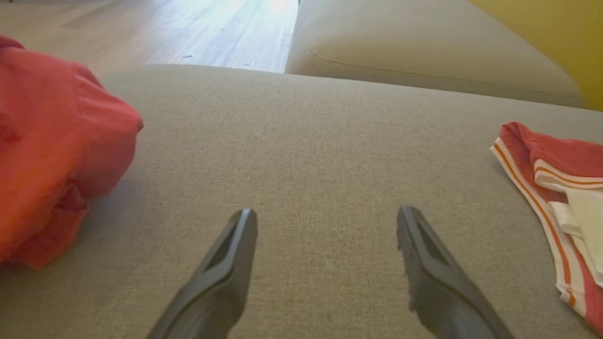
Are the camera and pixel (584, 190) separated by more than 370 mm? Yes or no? No
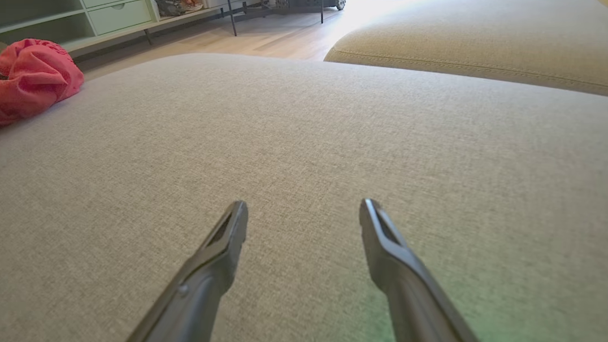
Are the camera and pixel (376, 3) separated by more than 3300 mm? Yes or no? No
